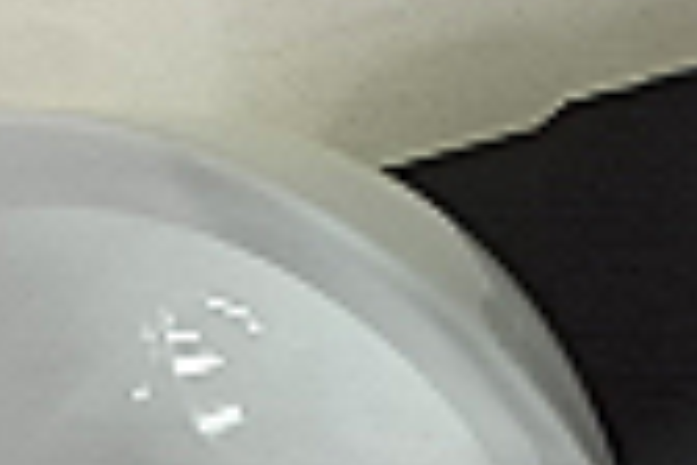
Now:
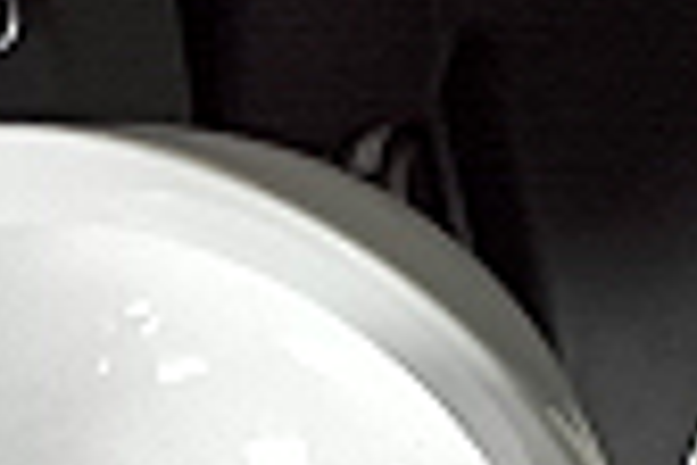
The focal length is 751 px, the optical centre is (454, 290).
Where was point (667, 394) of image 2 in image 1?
out of view
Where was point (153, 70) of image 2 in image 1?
hidden
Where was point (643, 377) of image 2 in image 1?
out of view
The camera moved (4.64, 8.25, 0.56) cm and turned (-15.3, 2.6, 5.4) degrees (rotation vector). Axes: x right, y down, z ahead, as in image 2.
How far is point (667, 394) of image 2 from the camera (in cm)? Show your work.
In image 1: out of view, so can't triangulate
Estimated depth ≈ 38.9 cm
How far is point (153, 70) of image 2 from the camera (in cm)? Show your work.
In image 1: hidden, so can't triangulate
Estimated depth ≈ 52.0 cm
